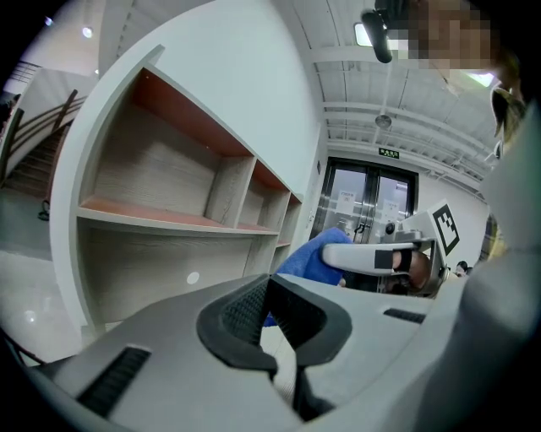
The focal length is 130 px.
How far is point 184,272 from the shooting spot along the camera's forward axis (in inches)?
13.84

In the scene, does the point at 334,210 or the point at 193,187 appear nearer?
the point at 193,187

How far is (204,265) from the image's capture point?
0.422 meters

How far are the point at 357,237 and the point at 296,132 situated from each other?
213.9 centimetres

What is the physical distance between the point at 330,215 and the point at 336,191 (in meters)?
0.502

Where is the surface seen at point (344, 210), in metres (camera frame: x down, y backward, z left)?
(-0.062, -2.213, -1.423)

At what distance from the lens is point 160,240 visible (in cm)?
27.3

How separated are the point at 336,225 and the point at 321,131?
1655 millimetres

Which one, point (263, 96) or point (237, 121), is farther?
point (263, 96)

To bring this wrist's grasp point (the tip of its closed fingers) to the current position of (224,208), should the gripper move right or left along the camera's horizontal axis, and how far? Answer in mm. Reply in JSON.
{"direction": "left", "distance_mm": 133}

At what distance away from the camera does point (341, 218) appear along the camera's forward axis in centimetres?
221.7

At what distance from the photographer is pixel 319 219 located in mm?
2362

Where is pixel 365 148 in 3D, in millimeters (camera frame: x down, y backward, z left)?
(-1091, -1703, -1612)

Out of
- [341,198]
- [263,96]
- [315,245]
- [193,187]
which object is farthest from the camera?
[341,198]

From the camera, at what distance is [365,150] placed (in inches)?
68.78

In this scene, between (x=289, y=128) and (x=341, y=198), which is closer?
(x=289, y=128)

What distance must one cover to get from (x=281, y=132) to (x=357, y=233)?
2240mm

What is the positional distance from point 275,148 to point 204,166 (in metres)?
0.435

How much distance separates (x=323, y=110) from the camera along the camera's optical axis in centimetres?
139.2

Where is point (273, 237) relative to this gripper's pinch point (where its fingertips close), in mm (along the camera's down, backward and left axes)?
(60, -489, -12)

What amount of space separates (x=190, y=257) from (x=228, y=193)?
247 millimetres

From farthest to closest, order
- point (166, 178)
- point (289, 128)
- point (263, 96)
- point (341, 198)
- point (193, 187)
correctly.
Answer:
point (341, 198), point (289, 128), point (263, 96), point (193, 187), point (166, 178)

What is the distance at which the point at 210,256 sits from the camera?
43.5cm

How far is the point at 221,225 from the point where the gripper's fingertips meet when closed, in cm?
24.4

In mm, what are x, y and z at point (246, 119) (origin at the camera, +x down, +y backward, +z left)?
(-365, -422, 88)

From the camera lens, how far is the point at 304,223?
74.23 inches

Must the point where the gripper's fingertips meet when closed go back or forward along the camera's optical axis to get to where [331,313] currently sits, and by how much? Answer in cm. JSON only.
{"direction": "back", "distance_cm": 6.2}
